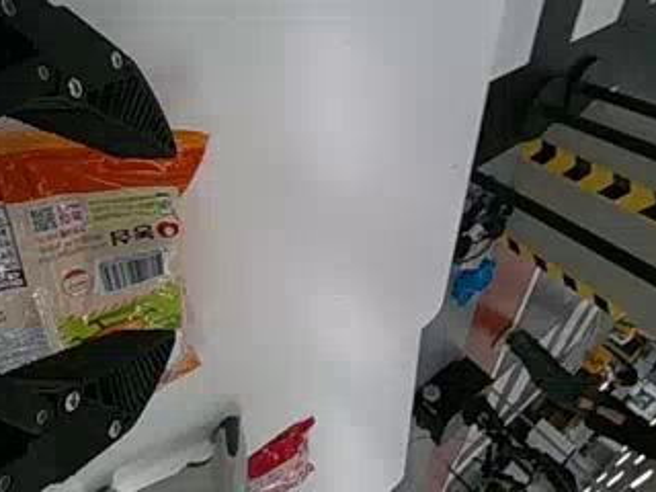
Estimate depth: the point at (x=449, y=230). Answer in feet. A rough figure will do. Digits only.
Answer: 2
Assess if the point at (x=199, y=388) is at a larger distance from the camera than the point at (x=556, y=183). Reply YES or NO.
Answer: NO
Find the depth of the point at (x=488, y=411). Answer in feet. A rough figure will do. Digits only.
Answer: 12
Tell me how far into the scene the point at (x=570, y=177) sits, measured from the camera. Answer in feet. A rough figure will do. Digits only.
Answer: 7
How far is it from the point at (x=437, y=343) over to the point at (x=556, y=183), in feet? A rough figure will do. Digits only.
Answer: 5
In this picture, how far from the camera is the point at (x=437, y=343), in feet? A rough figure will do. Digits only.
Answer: 11
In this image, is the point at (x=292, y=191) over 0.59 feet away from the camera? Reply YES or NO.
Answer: YES
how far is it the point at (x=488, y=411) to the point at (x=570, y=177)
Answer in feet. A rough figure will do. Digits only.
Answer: 7
